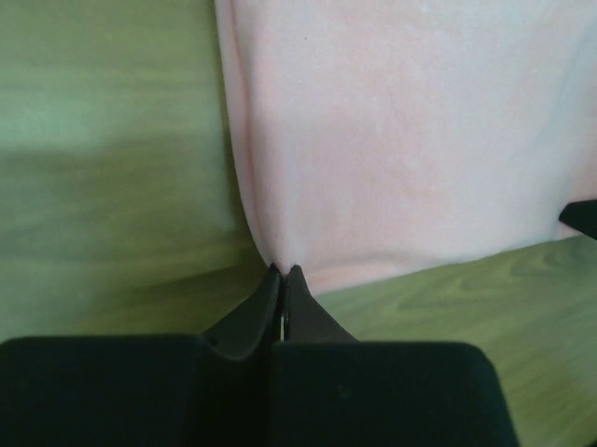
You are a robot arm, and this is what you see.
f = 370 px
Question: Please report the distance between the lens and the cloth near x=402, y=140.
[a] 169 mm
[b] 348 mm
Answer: [a]

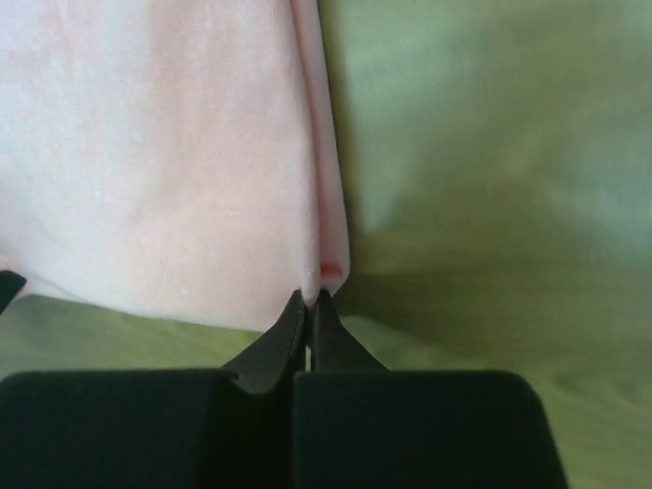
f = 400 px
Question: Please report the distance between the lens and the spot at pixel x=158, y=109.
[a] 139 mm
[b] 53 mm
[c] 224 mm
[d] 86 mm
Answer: [a]

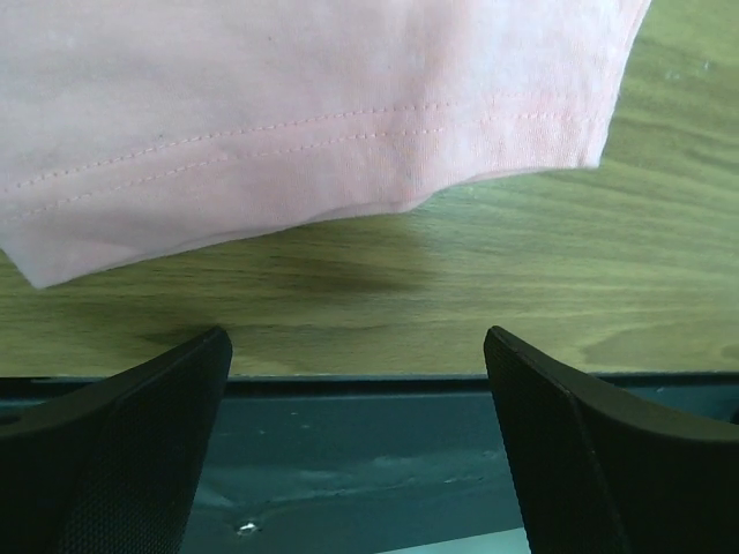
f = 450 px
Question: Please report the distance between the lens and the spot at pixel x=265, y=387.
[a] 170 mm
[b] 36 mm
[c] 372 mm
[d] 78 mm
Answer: [a]

